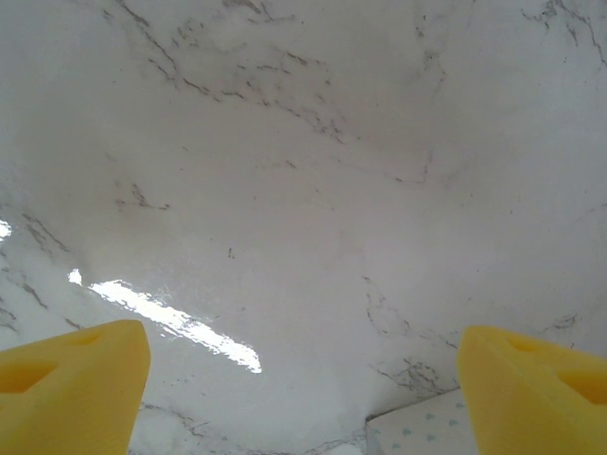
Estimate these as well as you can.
**For this image, determine the depth of the spot at pixel (132, 146). Reply in plain English.**
Its depth is about 108 millimetres.

**Which of the spot at pixel (442, 373) and the spot at pixel (605, 83) is at the greater distance from the camera? Reply in plain English.**
That's the spot at pixel (442, 373).

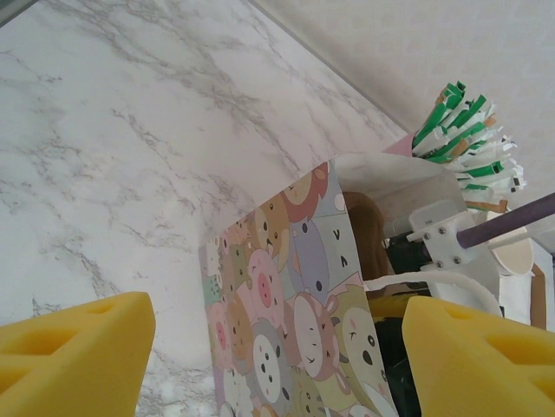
**For this image, determine the depth of the spot at pixel (212, 232). Reply in plain English.**
Its depth is about 427 millimetres.

**Which of the spot at pixel (295, 344) and the spot at pixel (154, 397) is at the greater distance from the camera? Reply in plain English.**
That's the spot at pixel (154, 397).

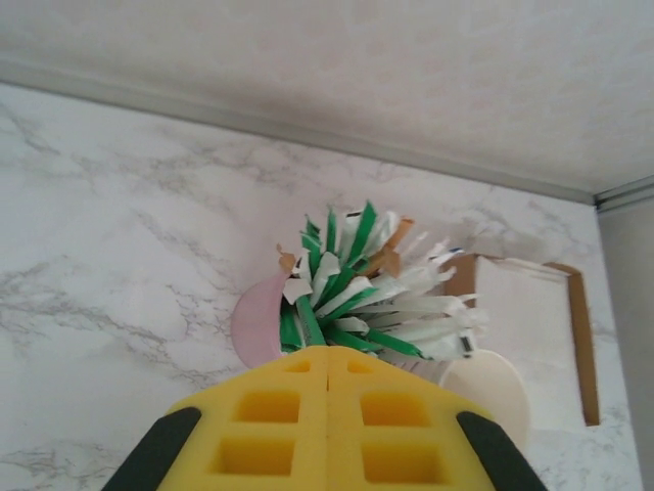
**For this image, determine the depth of the spot at pixel (268, 121). Reply in plain English.**
Its depth is about 484 millimetres.

**Which of the spot at pixel (500, 189) and the spot at pixel (407, 33) is at the greater distance from the camera? Reply in plain English.**
That's the spot at pixel (500, 189).

